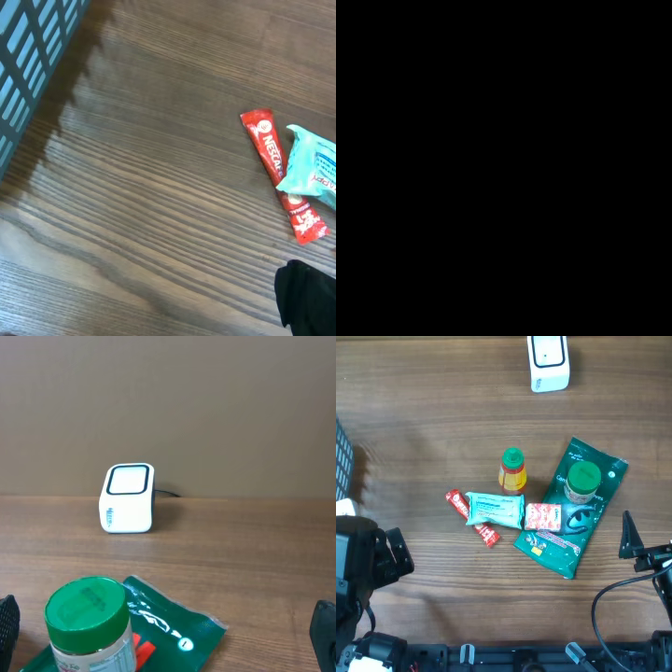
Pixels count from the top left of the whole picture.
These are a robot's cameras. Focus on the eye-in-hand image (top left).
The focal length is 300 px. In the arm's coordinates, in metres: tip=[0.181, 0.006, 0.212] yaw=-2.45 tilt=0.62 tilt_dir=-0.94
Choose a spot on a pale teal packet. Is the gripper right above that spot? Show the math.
Pale teal packet: pixel (329, 173)
Where the gripper would land: (127, 235)
Offset right in the picture ≈ 0.203 m
Offset up in the picture ≈ 0.065 m
Picture right, in the arm's axes = (cos(yaw), sin(yaw)) = (cos(-2.45), sin(-2.45)) = (-0.770, -0.638)
Picture up, in the arm's axes = (-sin(yaw), cos(yaw)) = (0.638, -0.770)
Move = offset right · picture right + offset up · picture up = 0.203 · (-0.770, -0.638) + 0.065 · (0.638, -0.770) = (-0.115, -0.180) m
Goal = tip + move = (0.181, 0.006) + (-0.115, -0.180) = (0.066, -0.174) m
Length of the move = √((-0.115)² + (-0.180)²) = 0.214 m
Lined up (within 0.02 m)? 0.214 ≥ 0.02, so no
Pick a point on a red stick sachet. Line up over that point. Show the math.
Red stick sachet: pixel (269, 153)
Where the gripper would land: (127, 235)
Offset right in the picture ≈ 0.153 m
Offset up in the picture ≈ 0.090 m
Picture right, in the arm's axes = (cos(yaw), sin(yaw)) = (cos(-2.45), sin(-2.45)) = (-0.770, -0.638)
Picture up, in the arm's axes = (-sin(yaw), cos(yaw)) = (0.638, -0.770)
Move = offset right · picture right + offset up · picture up = 0.153 · (-0.770, -0.638) + 0.090 · (0.638, -0.770) = (-0.060, -0.167) m
Goal = tip + move = (0.181, 0.006) + (-0.060, -0.167) = (0.121, -0.161) m
Length of the move = √((-0.060)² + (-0.167)²) = 0.177 m
Already lined up (within 0.02 m)? 0.177 ≥ 0.02, so no
